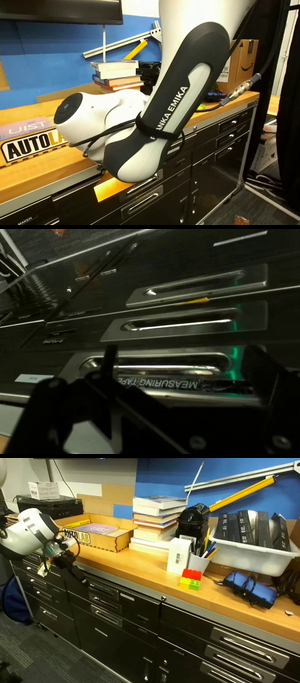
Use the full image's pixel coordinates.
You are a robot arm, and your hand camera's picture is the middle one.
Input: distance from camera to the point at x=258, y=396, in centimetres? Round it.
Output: ~18 cm
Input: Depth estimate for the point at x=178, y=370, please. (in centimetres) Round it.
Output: ~23 cm
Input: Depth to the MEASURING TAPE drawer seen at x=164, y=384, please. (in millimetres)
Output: ~218 mm
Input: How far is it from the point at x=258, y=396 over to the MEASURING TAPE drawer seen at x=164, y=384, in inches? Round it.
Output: ~3 in
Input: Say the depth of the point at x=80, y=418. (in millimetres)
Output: ~113 mm
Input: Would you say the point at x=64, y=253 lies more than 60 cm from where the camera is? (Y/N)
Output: Y
